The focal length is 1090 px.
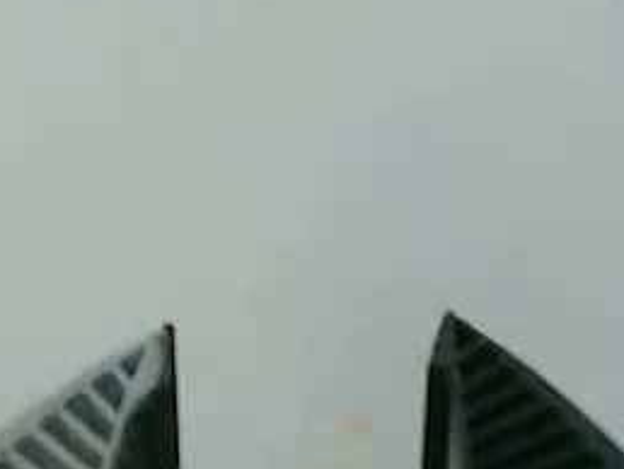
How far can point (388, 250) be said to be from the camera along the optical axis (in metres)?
0.474

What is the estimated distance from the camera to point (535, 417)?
108 millimetres

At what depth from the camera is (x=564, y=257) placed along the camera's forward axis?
0.507 meters

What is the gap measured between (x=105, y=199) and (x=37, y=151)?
3.3 cm

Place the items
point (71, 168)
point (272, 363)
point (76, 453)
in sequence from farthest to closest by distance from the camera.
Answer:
point (272, 363) > point (71, 168) > point (76, 453)

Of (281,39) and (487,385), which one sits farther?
(281,39)

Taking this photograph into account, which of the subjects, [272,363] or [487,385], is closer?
[487,385]

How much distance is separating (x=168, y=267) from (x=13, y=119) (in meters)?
0.088

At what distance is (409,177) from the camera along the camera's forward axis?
1.519ft

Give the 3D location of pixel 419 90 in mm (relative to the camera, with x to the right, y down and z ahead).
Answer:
(44, -59, 448)

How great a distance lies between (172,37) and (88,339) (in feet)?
0.421

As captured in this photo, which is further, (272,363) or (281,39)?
(272,363)

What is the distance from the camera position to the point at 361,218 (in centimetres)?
46.3

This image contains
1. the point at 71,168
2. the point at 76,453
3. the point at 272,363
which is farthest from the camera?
the point at 272,363

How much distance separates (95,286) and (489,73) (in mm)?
184

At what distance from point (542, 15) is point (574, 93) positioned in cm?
4.0

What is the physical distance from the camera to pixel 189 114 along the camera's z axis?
41.9 cm

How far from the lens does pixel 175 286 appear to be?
0.447m

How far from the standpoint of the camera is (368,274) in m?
0.476

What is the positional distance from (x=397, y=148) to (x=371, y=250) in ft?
0.153

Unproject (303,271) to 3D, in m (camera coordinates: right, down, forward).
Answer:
(-0.004, 0.016, 0.464)

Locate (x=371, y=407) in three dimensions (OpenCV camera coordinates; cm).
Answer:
(2.7, 7.9, 50.5)

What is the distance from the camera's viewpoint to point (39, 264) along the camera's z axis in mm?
423
